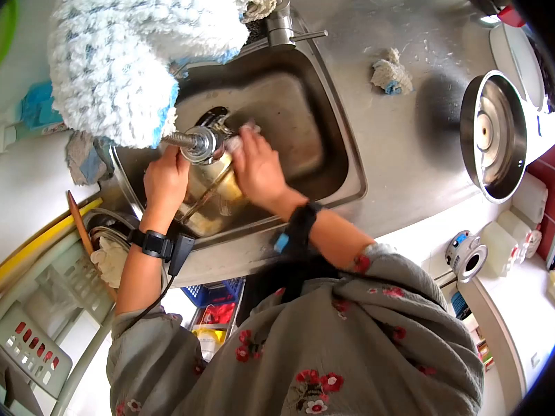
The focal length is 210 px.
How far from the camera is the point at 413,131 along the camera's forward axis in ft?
1.093

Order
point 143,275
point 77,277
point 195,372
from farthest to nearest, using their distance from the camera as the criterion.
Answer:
1. point 77,277
2. point 143,275
3. point 195,372

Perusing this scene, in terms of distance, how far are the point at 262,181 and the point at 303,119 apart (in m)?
0.264

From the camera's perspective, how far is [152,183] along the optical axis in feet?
0.900

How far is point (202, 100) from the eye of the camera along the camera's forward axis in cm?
50.2

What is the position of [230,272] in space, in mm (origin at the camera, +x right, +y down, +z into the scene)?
(-111, 154, 482)

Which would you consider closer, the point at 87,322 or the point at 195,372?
the point at 195,372

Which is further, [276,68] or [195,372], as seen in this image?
[276,68]

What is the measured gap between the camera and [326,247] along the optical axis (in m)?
0.303

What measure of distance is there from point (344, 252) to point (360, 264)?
1.22 inches

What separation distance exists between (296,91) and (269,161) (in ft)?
0.796

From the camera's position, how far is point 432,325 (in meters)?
0.134

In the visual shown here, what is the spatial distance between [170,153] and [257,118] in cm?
32.1

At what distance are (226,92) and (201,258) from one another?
16.92 inches

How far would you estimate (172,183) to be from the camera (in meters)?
0.280

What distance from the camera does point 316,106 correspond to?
47.3 cm

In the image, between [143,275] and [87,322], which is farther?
[87,322]

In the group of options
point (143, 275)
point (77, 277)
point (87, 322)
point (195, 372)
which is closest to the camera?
point (195, 372)

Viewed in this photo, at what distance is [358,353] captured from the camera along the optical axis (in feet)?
0.511

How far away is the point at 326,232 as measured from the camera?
0.297 metres

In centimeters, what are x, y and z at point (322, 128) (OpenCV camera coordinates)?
(11.4, -19.5, 49.1)

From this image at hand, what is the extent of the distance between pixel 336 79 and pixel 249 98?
0.910 ft

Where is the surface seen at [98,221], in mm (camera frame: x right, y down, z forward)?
(-454, 33, 402)
